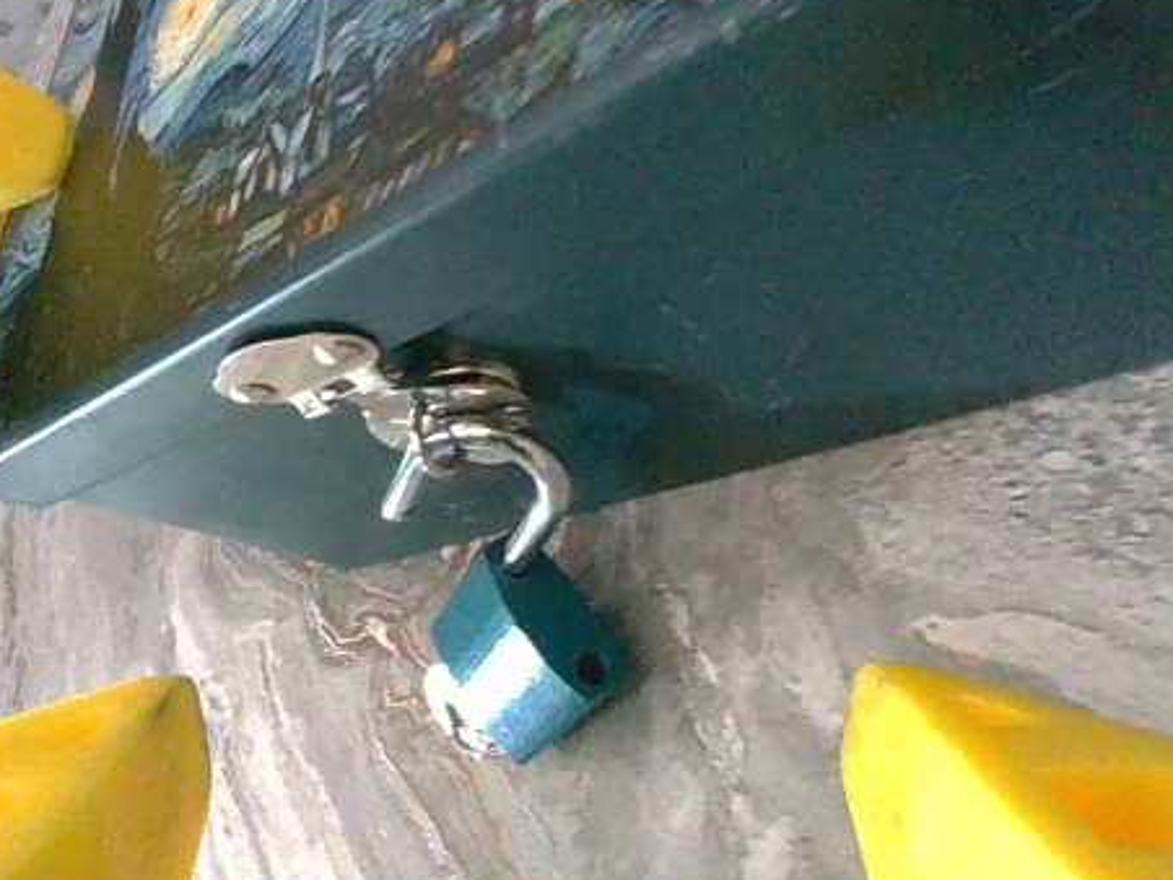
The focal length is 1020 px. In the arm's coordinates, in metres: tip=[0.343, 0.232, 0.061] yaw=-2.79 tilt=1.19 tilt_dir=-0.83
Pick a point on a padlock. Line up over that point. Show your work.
Padlock: at (530, 658)
Going straight down, the gripper lands at: (787, 781)
Error right in the picture ≈ -0.024 m
Error up in the picture ≈ 0.016 m
Picture right, in the arm's axes = (cos(yaw), sin(yaw)) = (cos(-2.79), sin(-2.79)) = (-0.939, -0.344)
Picture up, in the arm's axes = (-sin(yaw), cos(yaw)) = (0.344, -0.939)
Move = error right × picture right + error up × picture up = -0.024 × (-0.939, -0.344) + 0.016 × (0.344, -0.939) = (0.028, -0.007) m
New position = tip + move = (0.343, 0.232) + (0.028, -0.007) = (0.371, 0.225) m
Distance to move = √(0.028² + (-0.007)²) = 0.029 m
Lined up before the move (within 0.02 m)? 0.029 ≥ 0.02, so no
